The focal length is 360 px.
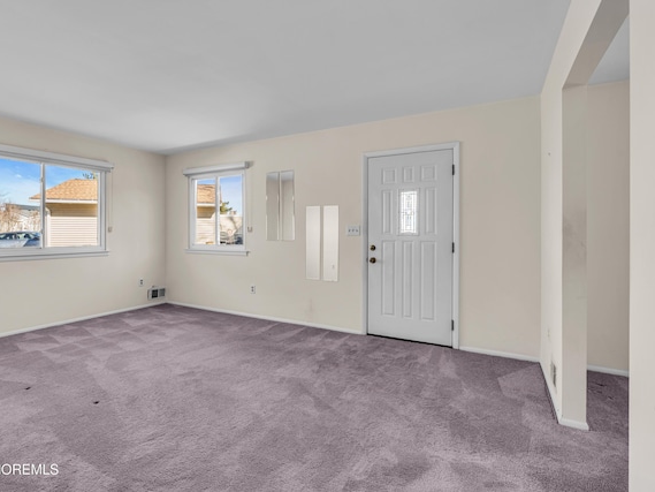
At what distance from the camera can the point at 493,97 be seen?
3403 mm

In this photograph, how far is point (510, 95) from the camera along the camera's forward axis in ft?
11.0

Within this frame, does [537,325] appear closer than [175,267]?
Yes

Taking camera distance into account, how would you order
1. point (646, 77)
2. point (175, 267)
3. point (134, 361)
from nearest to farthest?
point (646, 77) → point (134, 361) → point (175, 267)

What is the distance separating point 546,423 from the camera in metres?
2.31

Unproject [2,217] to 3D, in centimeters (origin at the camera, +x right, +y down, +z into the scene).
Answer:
(-376, -33, 397)

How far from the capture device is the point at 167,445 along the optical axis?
1975mm

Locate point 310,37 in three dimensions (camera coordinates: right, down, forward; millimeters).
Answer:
(-116, -1357, 2319)

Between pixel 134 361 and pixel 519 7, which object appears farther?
pixel 134 361

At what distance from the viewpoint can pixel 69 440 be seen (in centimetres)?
199

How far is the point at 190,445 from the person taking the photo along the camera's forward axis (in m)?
1.98

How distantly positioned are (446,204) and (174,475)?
3238mm

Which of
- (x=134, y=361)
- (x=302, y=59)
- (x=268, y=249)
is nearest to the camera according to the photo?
(x=302, y=59)

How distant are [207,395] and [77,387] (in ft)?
3.43

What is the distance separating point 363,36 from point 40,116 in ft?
12.1

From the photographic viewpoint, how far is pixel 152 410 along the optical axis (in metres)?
2.36

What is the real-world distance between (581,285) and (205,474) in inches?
93.0

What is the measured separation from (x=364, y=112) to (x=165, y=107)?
204 centimetres

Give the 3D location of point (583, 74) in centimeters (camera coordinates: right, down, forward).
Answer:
(143, -96, 207)

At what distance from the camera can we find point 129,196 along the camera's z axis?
523 cm

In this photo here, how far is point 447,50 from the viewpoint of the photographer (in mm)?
2530

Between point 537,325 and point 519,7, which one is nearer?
point 519,7

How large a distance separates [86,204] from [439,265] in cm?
466
